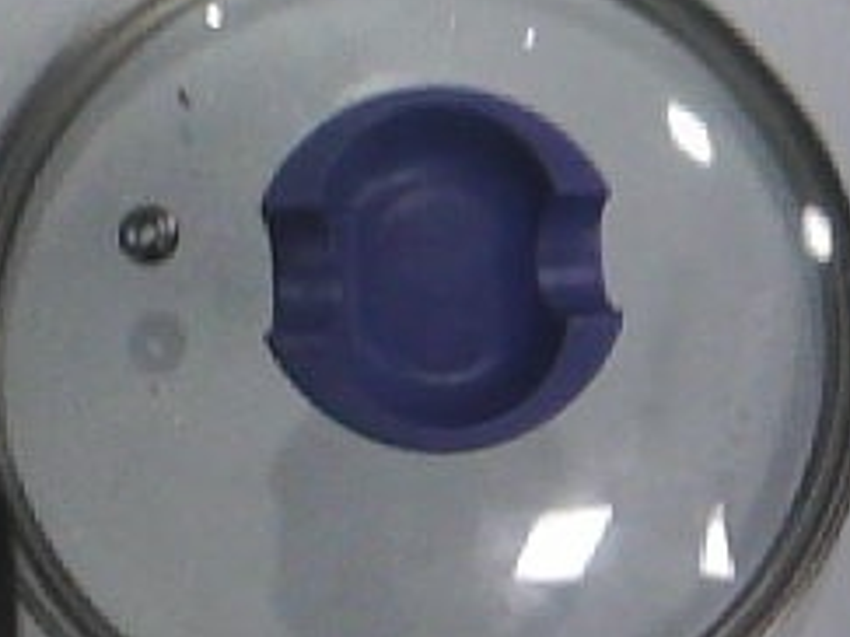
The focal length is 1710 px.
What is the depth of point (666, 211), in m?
0.341
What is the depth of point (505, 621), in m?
0.315
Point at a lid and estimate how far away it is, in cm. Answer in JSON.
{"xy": [414, 316], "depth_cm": 27.6}
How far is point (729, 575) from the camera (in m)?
0.324
